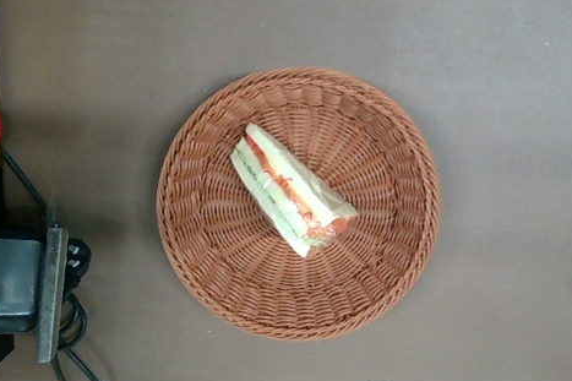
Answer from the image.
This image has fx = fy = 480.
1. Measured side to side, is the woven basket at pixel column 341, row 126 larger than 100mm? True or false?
True.
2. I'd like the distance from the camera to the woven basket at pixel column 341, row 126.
20.5in.
